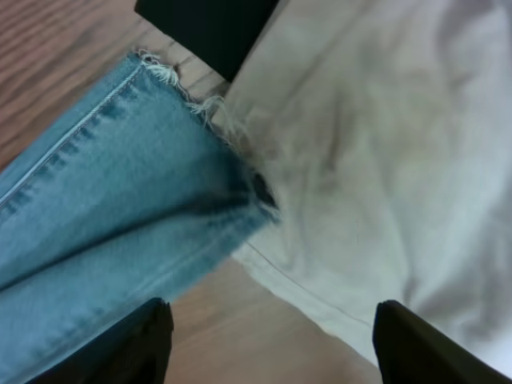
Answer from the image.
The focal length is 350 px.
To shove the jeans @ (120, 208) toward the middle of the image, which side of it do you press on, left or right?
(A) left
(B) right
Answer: A
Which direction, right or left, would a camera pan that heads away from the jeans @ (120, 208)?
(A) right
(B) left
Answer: A
